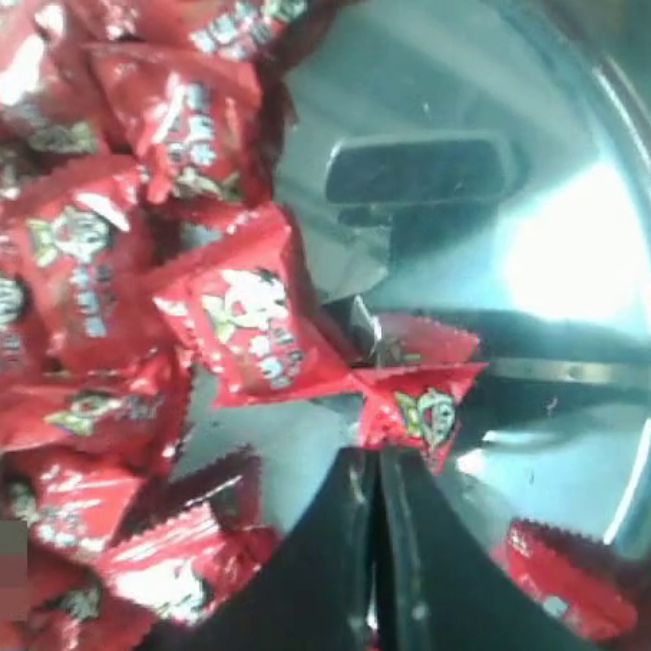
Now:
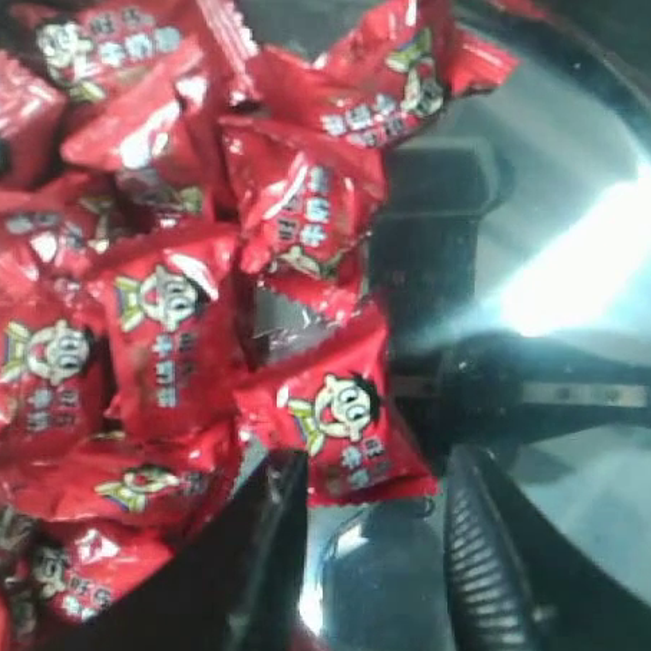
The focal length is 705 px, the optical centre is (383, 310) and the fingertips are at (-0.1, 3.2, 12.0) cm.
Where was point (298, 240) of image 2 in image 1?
[190, 160]
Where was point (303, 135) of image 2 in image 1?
[171, 53]
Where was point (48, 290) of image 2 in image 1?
out of view
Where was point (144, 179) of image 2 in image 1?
[26, 117]
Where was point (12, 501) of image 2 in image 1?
out of view
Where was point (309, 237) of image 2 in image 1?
[199, 156]
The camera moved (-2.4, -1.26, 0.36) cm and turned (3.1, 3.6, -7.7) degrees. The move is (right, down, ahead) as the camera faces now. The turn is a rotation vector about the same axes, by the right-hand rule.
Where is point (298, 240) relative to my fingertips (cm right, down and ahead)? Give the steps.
Same point in image 1: (190, 160)
Lens distortion: small
With the camera's turn undone = (190, 160) rotated by (-3.1, -3.6, 7.7) degrees = (164, 169)
Shift in x = 164 - 298 = -134 px
Pixels from centre = 164 - 383 = -219 px
Depth = (focal length · move right - pixels from centre · move ahead) / shift = (705 · (-2.4) - (-219) · 0.36) / (-134) = (-1692 - (-78.84)) / (-134) = -1613.16 / (-134) = 12.0 cm
Right of the camera = (x - centre x) · depth / focal length = (298 - 383) · 12.0 / 705 = -1.4 cm
Down from the camera = (y - centre y) · depth / focal length = (240 - 310) · 12.0 / 705 = -1.2 cm
Offset = (right, down, depth) - fingertips = (-1.4, -1.2, 12.0) - (-0.1, 3.2, 12.0) = (-1.3, -4.4, 0.0) cm
If I closed now, would that point be between the fingertips? no
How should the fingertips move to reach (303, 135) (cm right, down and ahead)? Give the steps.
Same point in image 1: (171, 53)
Lens distortion: small
With the camera's turn undone = (171, 53) rotated by (-3.1, -3.6, 7.7) degrees = (161, 62)
Shift in x = 161 - 303 = -142 px
Pixels from centre = 161 - 383 = -222 px
Depth = (focal length · move right - pixels from centre · move ahead) / shift = (705 · (-2.4) - (-222) · 0.36) / (-142) = (-1692 - (-79.92)) / (-142) = -1612.08 / (-142) = 11.4 cm
Right of the camera = (x - centre x) · depth / focal length = (303 - 383) · 11.4 / 705 = -1.3 cm
Down from the camera = (y - centre y) · depth / focal length = (135 - 310) · 11.4 / 705 = -2.8 cm
Offset = (right, down, depth) - fingertips = (-1.3, -2.8, 11.4) - (-0.1, 3.2, 12.0) = (-1.2, -6.0, -0.6) cm
If I closed now, would that point be between the fingertips? no
